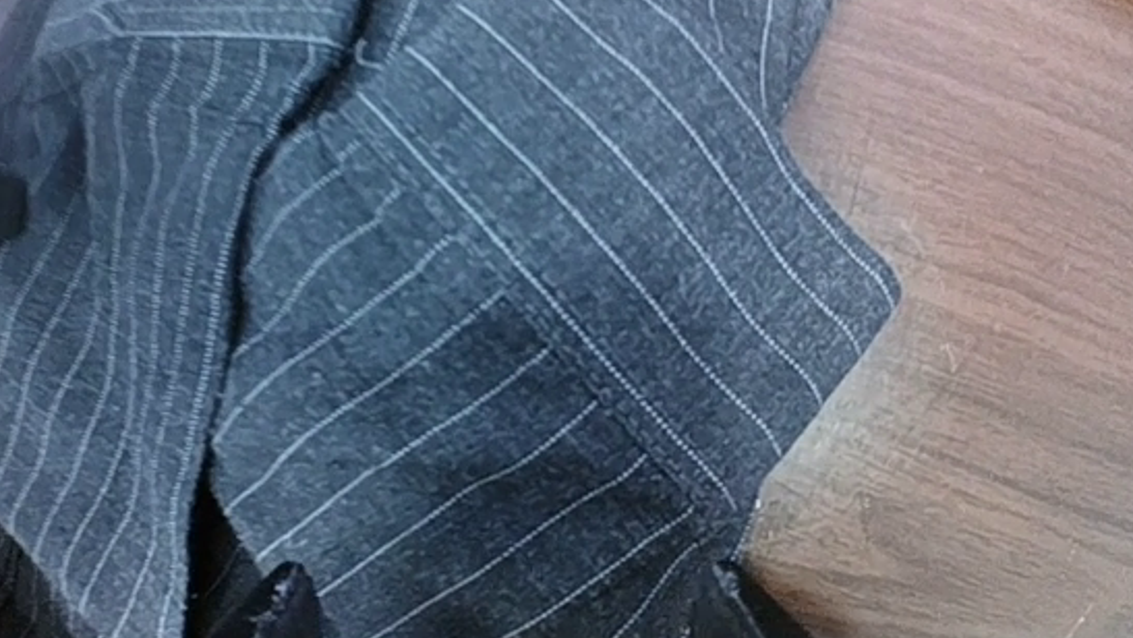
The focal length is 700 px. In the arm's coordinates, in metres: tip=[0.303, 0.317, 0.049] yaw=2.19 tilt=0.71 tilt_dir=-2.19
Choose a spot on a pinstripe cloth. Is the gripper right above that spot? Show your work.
Pinstripe cloth: pixel (431, 259)
Where the gripper would land: (521, 591)
Offset right in the image ≈ -0.012 m
Offset up in the image ≈ 0.053 m
Image right, in the arm's axes = (cos(yaw), sin(yaw)) = (cos(2.19), sin(2.19)) = (-0.580, 0.814)
Image up, in the arm's axes = (-sin(yaw), cos(yaw)) = (-0.814, -0.580)
Move = offset right · image right + offset up · image up = -0.012 · (-0.580, 0.814) + 0.053 · (-0.814, -0.580) = (-0.036, -0.041) m
New position = tip + move = (0.303, 0.317) + (-0.036, -0.041) = (0.267, 0.276) m
Distance to move = √((-0.036)² + (-0.041)²) = 0.055 m
Lined up (within 0.02 m)? 0.055 ≥ 0.02, so no
